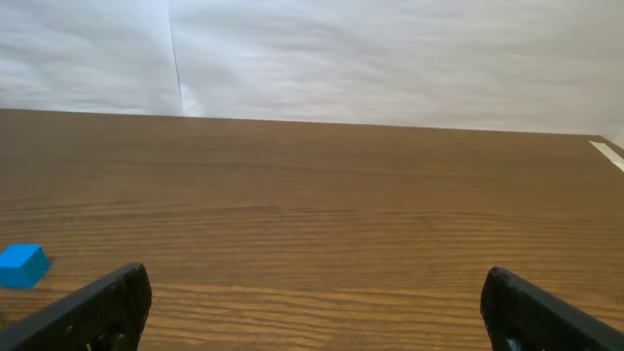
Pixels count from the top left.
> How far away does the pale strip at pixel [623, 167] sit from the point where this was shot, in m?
About 0.552 metres.
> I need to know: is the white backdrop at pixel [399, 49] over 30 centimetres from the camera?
yes
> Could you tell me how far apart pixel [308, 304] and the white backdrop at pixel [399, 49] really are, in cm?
Close to 45.0 centimetres.
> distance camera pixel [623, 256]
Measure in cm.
Roughly 37.2 centimetres from the viewpoint.
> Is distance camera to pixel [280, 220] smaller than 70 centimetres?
yes
